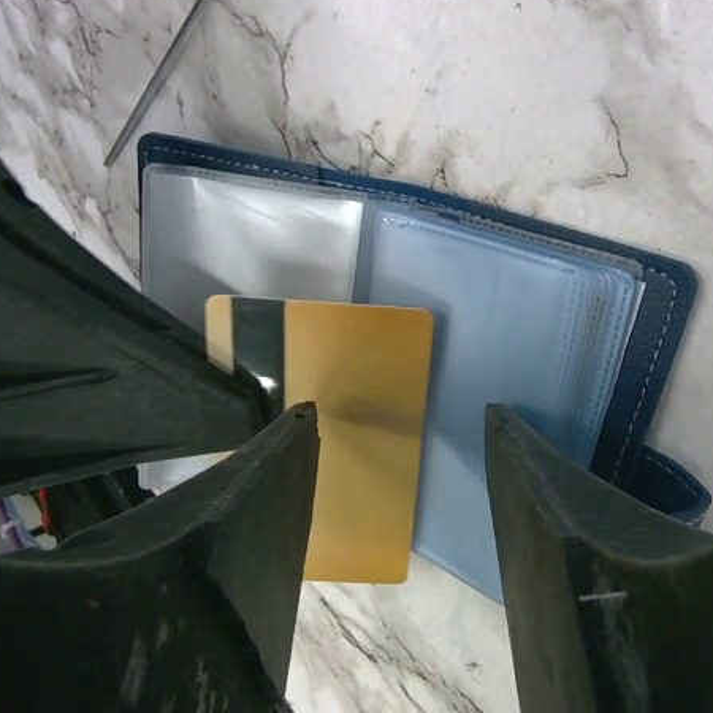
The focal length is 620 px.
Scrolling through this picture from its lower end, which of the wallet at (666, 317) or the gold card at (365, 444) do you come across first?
The gold card.
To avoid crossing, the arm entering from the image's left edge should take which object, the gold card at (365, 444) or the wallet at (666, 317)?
The gold card.
